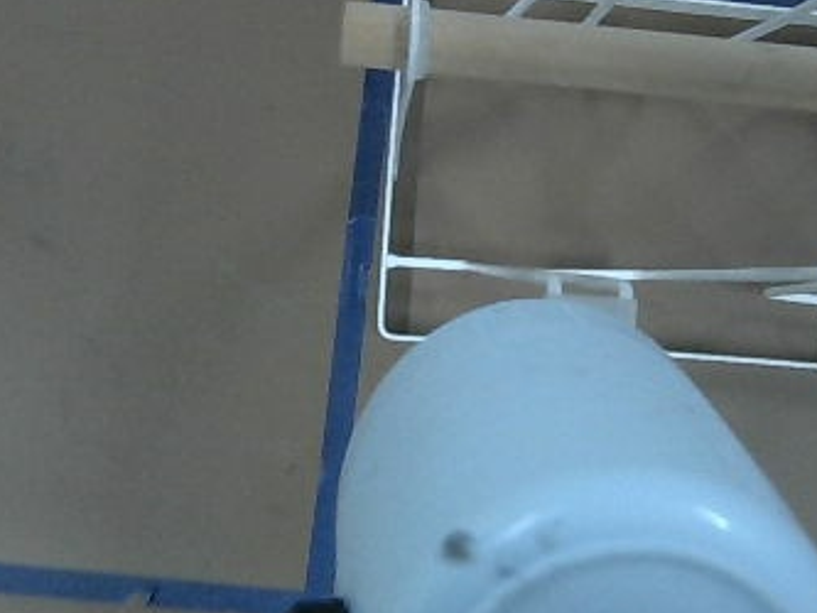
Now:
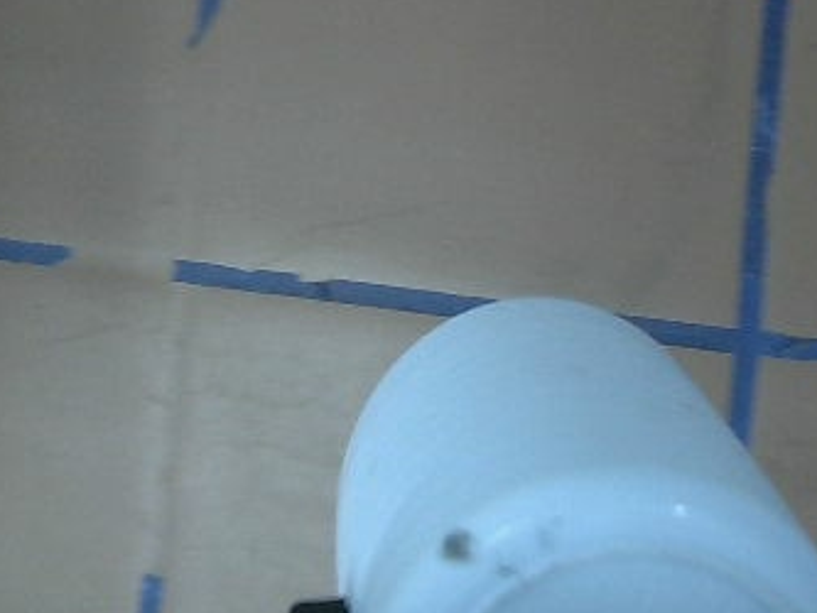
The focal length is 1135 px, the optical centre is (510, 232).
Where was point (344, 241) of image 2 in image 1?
out of view
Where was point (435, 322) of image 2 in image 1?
out of view
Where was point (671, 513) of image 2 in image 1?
moved
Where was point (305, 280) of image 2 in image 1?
out of view
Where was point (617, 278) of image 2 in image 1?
out of view
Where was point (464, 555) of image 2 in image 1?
moved
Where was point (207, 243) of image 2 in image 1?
out of view
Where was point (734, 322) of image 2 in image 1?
out of view
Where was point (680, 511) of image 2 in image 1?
moved
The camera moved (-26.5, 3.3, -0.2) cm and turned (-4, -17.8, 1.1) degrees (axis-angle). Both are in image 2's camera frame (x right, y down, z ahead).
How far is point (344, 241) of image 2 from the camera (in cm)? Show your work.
In image 1: out of view, so can't triangulate
Estimated depth ≈ 48.7 cm
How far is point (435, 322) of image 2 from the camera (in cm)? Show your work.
In image 1: out of view, so can't triangulate
Estimated depth ≈ 47.8 cm
